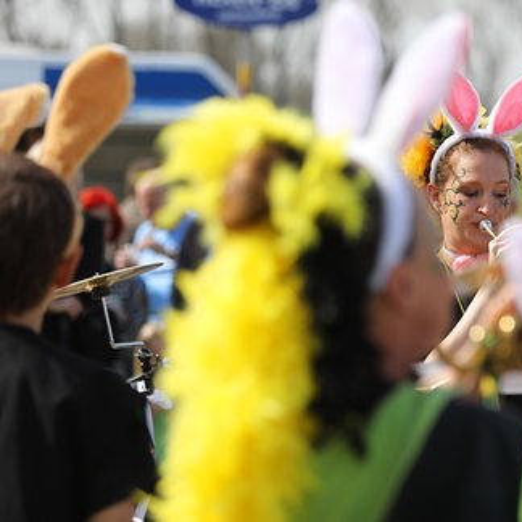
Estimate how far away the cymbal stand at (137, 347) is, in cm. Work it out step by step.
Endpoints: (97, 285), (151, 396)
Actual span ≈ 31.5 cm
Apparent span = √((151 - 97)² + (396 - 285)²) = 123 px
Focal length ≈ 3270 px
Distance = focal length × actual span / apparent span = 3270 × 31.5 / 123 = 837.4 cm
